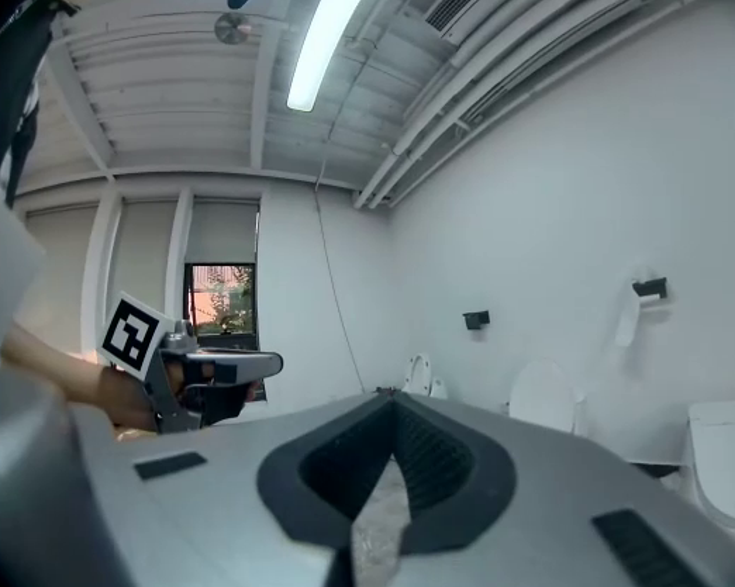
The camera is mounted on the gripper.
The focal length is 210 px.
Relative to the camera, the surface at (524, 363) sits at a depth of 121 cm.
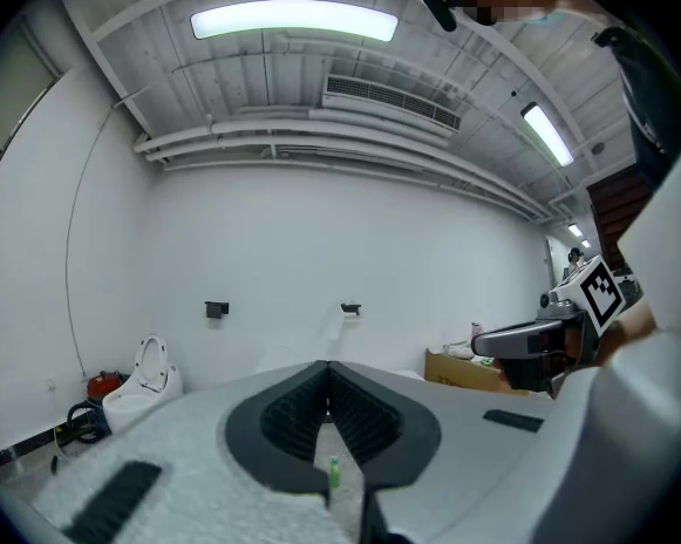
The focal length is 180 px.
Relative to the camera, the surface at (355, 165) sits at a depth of 183 cm.
